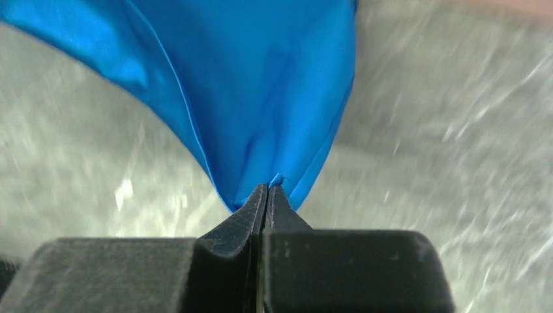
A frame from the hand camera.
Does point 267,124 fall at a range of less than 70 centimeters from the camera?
Yes
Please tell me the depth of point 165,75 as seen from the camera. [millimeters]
255 millimeters
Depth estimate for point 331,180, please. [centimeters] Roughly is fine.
38 centimeters
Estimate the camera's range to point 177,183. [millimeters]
374 millimeters
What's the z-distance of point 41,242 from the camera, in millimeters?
366 millimeters
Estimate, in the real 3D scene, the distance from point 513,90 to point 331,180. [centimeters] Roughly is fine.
29 centimeters
